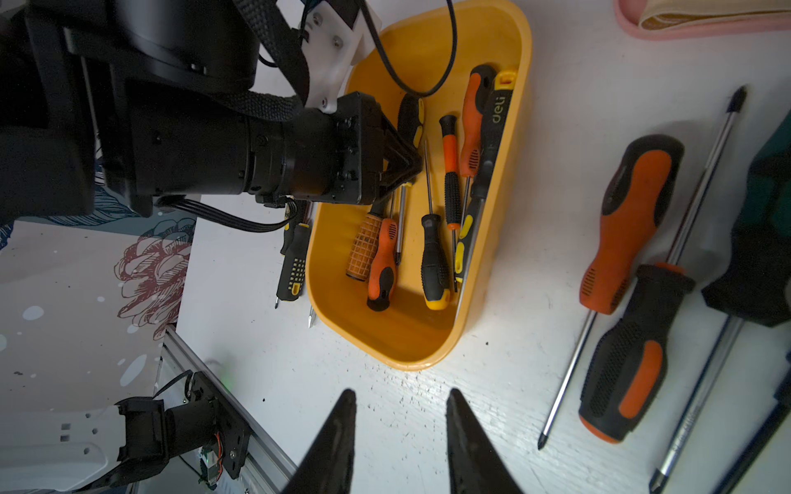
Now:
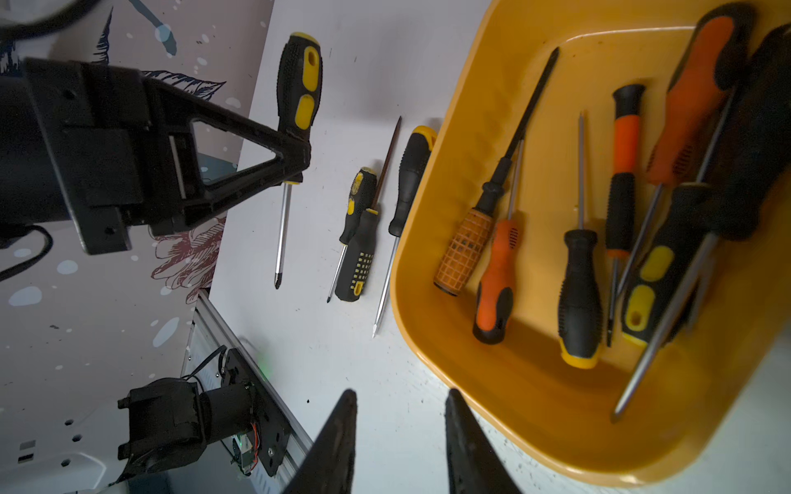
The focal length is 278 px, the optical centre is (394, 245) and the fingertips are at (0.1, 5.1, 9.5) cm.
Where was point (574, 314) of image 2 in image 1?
[428, 271]
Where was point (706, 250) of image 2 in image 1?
[481, 211]
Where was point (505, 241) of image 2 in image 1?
[386, 234]
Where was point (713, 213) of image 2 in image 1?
[483, 188]
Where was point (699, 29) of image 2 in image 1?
[470, 79]
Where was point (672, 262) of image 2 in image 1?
[471, 223]
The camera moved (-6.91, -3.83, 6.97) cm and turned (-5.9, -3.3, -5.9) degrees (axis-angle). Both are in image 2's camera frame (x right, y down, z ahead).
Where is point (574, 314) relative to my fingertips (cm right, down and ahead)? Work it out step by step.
Same point in image 1: (428, 271)
Lens distortion: small
With the camera's turn undone = (428, 271) rotated by (5.9, 3.3, 5.9) degrees = (443, 247)
Parallax in x = 443 - 574 = -131 px
Pixels from centre = 443 - 394 = 49 px
Depth = (focal length * move right - pixels from centre * move ahead) / parallax = (278 * (-6.91) - 49 * 6.97) / (-131) = (-1920.98 - 341.53) / (-131) = -2262.51 / (-131) = 17.3 cm
Right of the camera ~ 11.2 cm
Down from the camera ~ 4.0 cm
From the fingertips = (right, down, depth) - fingertips = (11.2, 4.0, 17.3) - (0.1, 5.1, 9.5) = (11.1, -1.1, 7.8) cm
Between the fingers? no
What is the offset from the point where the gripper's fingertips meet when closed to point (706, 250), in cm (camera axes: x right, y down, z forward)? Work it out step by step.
Same point in image 1: (481, 211)
Lens distortion: small
With the camera's turn undone = (481, 211) rotated by (5.9, 3.3, 5.9) degrees = (505, 191)
Parallax in x = 505 - 706 = -201 px
Pixels from centre = 505 - 394 = 111 px
Depth = (focal length * move right - pixels from centre * move ahead) / parallax = (278 * (-6.91) - 111 * 6.97) / (-201) = (-1920.98 - 773.67) / (-201) = -2694.65 / (-201) = 13.4 cm
Right of the camera = (x - centre x) * depth / focal length = (706 - 394) * 13.4 / 278 = 15.0 cm
Down from the camera = (y - centre y) * depth / focal length = (250 - 245) * 13.4 / 278 = 0.2 cm
From the fingertips = (right, down, depth) - fingertips = (15.0, 0.2, 13.4) - (0.1, 5.1, 9.5) = (14.9, -4.9, 3.9) cm
Between the fingers? no
